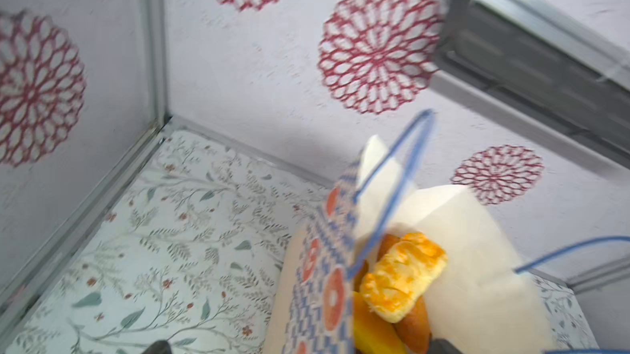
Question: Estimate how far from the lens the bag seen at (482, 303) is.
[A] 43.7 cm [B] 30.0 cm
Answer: [B]

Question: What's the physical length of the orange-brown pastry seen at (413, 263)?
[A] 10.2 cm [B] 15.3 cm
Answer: [A]

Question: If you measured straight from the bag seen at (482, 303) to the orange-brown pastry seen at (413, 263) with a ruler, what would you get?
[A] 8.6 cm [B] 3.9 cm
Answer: [A]

